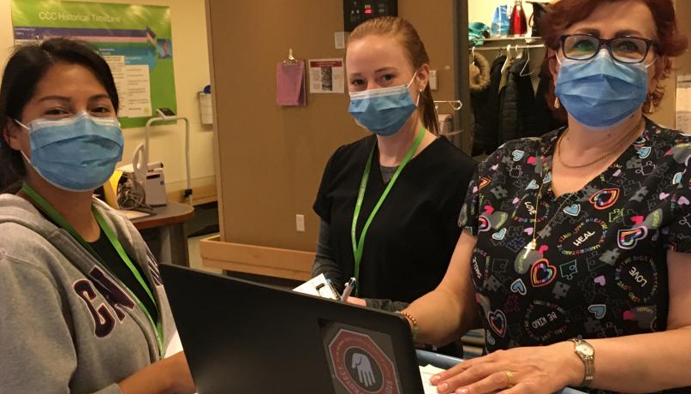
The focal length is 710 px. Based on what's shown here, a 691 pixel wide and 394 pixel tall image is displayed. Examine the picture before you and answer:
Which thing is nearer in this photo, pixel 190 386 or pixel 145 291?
pixel 190 386

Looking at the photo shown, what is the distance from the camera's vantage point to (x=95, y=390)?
1.27 m

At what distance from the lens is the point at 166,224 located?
11.6 ft

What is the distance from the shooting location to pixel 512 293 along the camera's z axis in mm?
1359

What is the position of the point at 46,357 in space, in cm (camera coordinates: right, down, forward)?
(-50, 27, 118)

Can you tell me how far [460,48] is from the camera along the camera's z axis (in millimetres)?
3647

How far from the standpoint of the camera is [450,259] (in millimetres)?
1704

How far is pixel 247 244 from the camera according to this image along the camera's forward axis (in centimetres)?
469

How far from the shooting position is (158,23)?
248 inches

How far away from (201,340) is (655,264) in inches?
30.7

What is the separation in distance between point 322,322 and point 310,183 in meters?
3.51

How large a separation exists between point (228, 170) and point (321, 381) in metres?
3.92

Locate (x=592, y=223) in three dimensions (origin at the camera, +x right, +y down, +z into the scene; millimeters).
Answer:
(452, 48, 1297)

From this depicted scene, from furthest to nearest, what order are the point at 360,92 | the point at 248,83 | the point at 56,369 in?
the point at 248,83 → the point at 360,92 → the point at 56,369

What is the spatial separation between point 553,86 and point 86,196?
1.06 metres

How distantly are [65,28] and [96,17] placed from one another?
30cm

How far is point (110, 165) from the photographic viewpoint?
1.64 meters

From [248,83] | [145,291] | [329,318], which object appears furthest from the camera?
[248,83]

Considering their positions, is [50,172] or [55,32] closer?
[50,172]

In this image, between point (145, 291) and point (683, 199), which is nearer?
point (683, 199)

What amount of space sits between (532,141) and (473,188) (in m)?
0.17

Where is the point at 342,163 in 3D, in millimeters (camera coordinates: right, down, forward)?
(-10, -95, 2000)

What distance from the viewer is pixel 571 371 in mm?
1120
